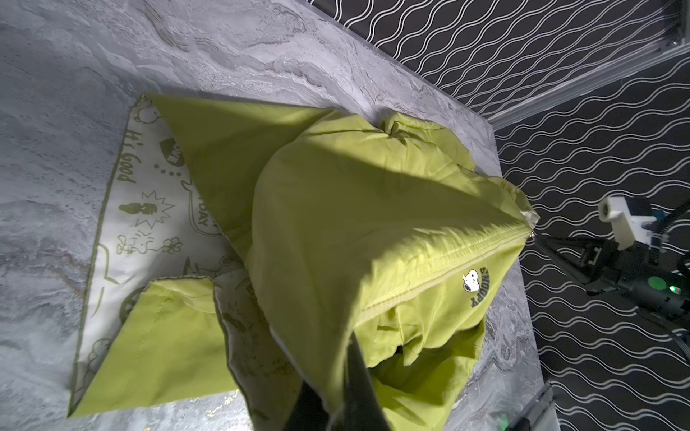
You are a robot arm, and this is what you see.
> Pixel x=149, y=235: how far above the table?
0.0 cm
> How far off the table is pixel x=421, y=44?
3.6 cm
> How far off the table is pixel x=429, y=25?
7.2 cm
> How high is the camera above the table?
27.2 cm
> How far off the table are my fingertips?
18.7 cm
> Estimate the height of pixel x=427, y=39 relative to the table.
5.1 cm
